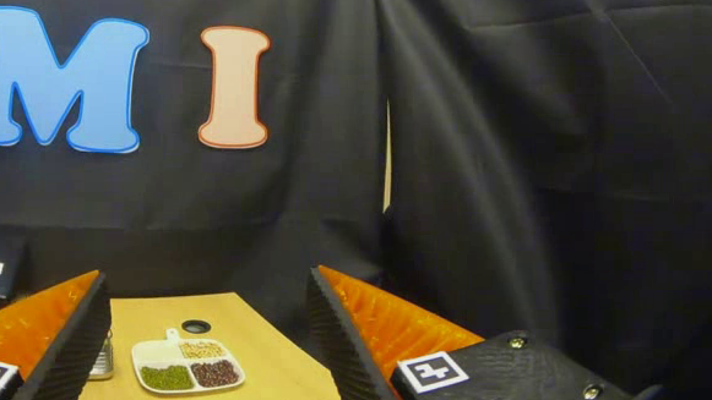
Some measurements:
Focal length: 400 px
Q: Let me know whether the spot at (340, 256) is farther from the camera than 2.4 m.
A: no
Q: Estimate the true distance between the spot at (539, 126) and the spot at (110, 131).
A: about 0.880 m
Q: Looking at this photo, what's the depth of the spot at (423, 162)?
A: about 0.924 m
Q: What distance separates the spot at (240, 374) from the camera?
A: about 0.526 m
Q: The spot at (110, 131) closer than the spot at (539, 126)?
A: yes
Q: Which one is more in the foreground, the spot at (351, 225) or the spot at (501, 65)?
A: the spot at (501, 65)
